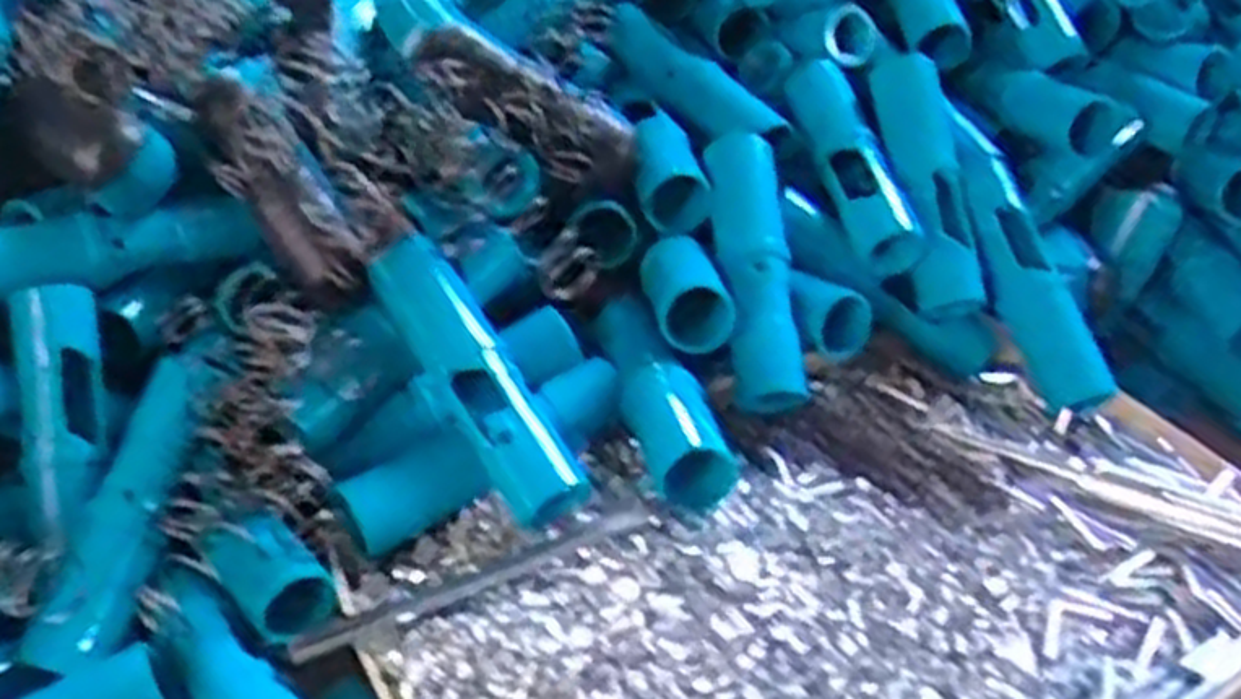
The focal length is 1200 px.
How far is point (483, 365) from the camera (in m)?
0.440
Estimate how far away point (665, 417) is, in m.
0.466
